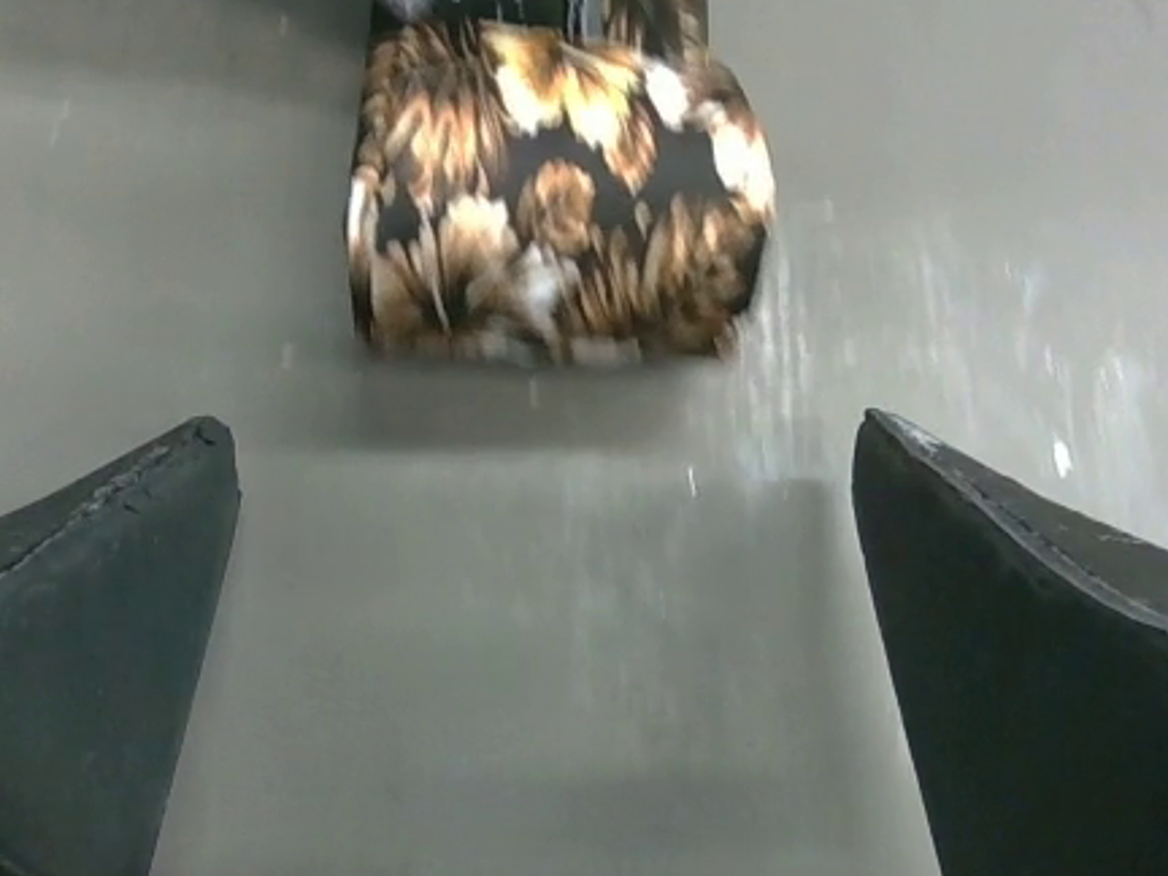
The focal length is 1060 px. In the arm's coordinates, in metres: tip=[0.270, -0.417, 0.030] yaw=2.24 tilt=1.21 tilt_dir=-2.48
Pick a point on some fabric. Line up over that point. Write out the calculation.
Fabric: at (563, 198)
Where the gripper would land: (539, 458)
Gap right in the image ≈ 0.004 m
Gap up in the image ≈ 0.029 m
Image right, in the arm's axes = (cos(yaw), sin(yaw)) = (cos(2.24), sin(2.24)) = (-0.620, 0.784)
Image up, in the arm's axes = (-sin(yaw), cos(yaw)) = (-0.784, -0.620)
Move = gap right × image right + gap up × image up = 0.004 × (-0.620, 0.784) + 0.029 × (-0.784, -0.620) = (-0.025, -0.015) m
Goal = tip + move = (0.270, -0.417) + (-0.025, -0.015) = (0.245, -0.432) m
Distance to move = √((-0.025)² + (-0.015)²) = 0.029 m
Lined up to begin with (within 0.02 m)? 0.029 ≥ 0.02, so no
